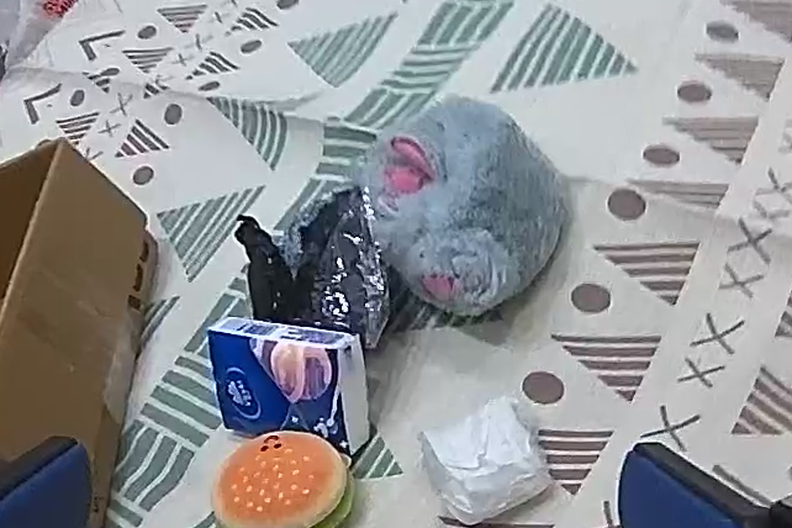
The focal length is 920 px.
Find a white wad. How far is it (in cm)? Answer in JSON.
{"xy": [482, 459], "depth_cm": 33.9}
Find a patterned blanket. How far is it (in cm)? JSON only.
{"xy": [756, 5], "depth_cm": 46.2}
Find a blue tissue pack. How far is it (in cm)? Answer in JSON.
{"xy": [286, 375], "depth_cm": 39.0}
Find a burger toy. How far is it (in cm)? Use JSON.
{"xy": [283, 489], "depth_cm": 36.0}
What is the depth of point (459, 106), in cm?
40.3
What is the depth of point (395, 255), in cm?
39.6
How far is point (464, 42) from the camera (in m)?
0.544
